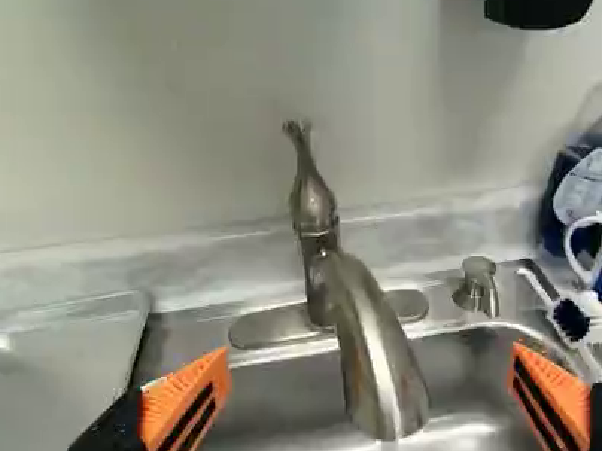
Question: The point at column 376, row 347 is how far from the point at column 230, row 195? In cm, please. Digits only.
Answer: 31.9

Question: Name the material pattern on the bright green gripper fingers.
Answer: The gripper fingers are orange and black, not green; they are ridged.

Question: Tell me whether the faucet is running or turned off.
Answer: The faucet is turned off, with no water coming out.

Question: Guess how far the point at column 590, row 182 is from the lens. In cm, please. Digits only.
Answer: 37.2

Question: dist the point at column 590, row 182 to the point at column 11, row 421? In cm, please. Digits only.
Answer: 70.3

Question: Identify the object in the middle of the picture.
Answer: A metal sink faucet.

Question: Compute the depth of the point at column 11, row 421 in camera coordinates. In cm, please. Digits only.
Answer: 41.3

